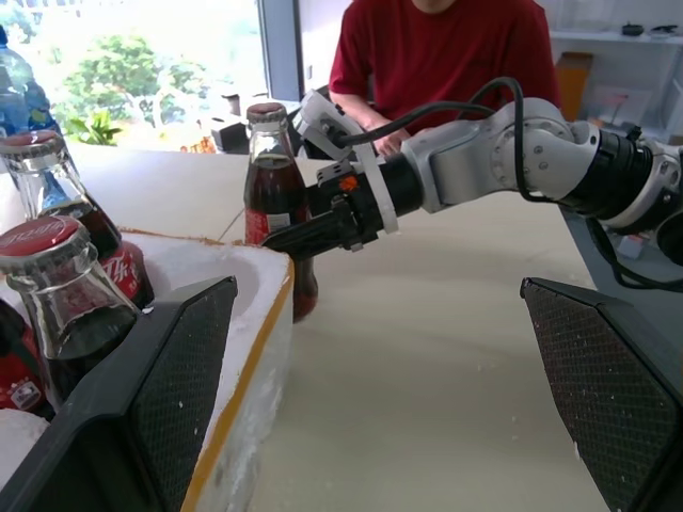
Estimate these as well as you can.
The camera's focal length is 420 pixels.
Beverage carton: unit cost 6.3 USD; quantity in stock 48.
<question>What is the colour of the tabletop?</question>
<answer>The tabletop is an off-white colour.</answer>
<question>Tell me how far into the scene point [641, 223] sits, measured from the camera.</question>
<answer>I'd estimate 0.299 metres.</answer>
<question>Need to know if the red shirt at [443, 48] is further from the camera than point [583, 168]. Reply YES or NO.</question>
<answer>YES</answer>
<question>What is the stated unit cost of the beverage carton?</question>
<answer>6.3 USD.</answer>
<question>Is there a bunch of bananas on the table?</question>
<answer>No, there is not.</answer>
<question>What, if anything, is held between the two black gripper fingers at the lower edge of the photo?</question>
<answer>Nothing.</answer>
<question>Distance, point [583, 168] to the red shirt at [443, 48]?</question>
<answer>Around 0.686 metres.</answer>
